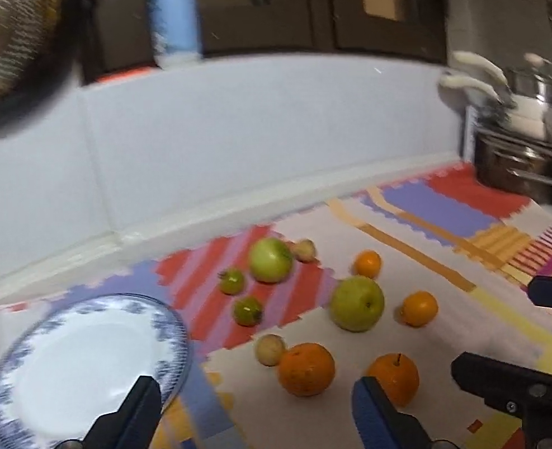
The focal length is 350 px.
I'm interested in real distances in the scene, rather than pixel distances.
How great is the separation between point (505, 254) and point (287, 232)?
0.317 meters

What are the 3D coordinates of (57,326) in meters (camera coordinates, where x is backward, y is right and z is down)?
(-0.317, -0.245, 0.104)

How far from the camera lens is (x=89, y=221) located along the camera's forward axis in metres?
0.384

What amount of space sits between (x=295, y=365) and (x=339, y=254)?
21.8 cm

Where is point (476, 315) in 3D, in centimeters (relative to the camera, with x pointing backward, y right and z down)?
(-30.2, 20.8, 8.3)

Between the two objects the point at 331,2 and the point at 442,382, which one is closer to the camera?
the point at 442,382

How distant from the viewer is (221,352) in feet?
0.938

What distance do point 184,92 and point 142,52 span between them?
10.2 cm

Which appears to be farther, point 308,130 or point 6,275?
point 308,130

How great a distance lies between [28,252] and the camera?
13.76 inches

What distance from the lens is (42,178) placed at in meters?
0.336

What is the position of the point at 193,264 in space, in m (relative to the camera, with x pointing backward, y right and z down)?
(-0.426, -0.104, 0.049)

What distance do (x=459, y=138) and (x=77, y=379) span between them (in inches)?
32.76

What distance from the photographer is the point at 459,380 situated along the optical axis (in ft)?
0.395

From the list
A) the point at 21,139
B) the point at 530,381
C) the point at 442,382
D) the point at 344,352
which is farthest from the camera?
the point at 21,139

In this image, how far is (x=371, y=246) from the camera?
1.439 feet

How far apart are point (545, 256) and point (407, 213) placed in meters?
0.237

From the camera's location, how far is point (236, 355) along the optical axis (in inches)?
11.08

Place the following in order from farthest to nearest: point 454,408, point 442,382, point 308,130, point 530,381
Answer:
point 308,130
point 442,382
point 454,408
point 530,381

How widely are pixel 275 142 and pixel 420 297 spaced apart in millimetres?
295

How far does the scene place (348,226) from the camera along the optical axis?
0.494 m

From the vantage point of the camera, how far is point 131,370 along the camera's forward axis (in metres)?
0.264

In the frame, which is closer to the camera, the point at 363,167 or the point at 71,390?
the point at 71,390
